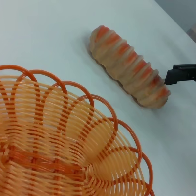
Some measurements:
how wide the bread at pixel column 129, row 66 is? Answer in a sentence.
Edge to edge, the bread at pixel column 129, row 66 spans 0.045 m.
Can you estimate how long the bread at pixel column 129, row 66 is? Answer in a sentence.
The maximum extent of the bread at pixel column 129, row 66 is roughly 0.135 m.
